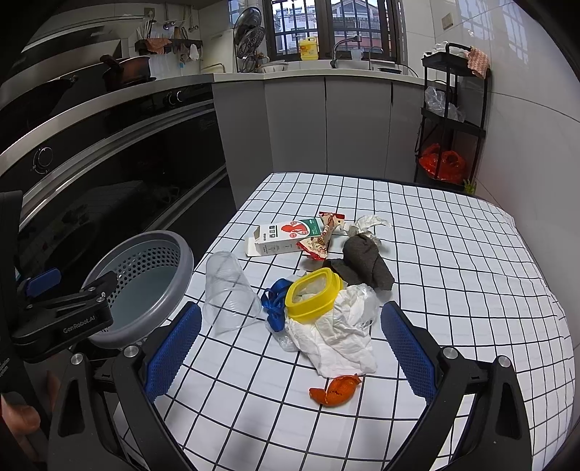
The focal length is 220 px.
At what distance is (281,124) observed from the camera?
1.18 metres

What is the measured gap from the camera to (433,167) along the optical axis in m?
0.78

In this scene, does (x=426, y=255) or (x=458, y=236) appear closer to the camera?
(x=426, y=255)

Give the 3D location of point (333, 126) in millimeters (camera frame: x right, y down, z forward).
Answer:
(237, -675, 1105)

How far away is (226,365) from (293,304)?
4.23 inches

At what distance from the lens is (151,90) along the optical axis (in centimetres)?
41.0

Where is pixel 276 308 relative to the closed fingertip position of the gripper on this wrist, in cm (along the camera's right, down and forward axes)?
(-1.9, 3.8, 13.5)

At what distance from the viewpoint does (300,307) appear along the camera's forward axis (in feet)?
0.77

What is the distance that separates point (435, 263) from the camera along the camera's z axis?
313 mm

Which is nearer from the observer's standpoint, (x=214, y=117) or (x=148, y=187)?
(x=148, y=187)

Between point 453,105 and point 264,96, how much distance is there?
994 millimetres

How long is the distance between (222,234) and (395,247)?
1.038 feet

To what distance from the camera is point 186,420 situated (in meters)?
0.17

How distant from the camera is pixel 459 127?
58.6 centimetres

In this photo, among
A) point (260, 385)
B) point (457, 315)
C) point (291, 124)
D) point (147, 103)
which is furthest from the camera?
point (291, 124)

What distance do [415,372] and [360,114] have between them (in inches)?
49.41

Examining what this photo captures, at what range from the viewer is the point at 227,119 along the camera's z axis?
81.9cm

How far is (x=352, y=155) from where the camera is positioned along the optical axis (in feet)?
3.89

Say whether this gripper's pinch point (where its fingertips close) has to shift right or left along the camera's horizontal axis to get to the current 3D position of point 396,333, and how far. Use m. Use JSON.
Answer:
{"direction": "right", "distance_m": 0.047}

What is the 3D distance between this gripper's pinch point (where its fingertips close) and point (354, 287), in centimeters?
12.6

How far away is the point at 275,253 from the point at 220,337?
6.37 inches

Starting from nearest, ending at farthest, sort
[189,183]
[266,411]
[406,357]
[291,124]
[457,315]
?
1. [406,357]
2. [266,411]
3. [457,315]
4. [189,183]
5. [291,124]

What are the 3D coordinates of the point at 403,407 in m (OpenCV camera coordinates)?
(0.117, 0.167, 0.166)

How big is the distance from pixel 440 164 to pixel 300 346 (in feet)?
2.98

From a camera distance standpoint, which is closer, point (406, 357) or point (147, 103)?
point (406, 357)

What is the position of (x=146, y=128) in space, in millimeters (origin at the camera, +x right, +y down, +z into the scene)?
(-412, -339, 465)

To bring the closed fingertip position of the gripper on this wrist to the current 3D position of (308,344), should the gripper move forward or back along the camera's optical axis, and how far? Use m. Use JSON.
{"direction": "forward", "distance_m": 0.089}
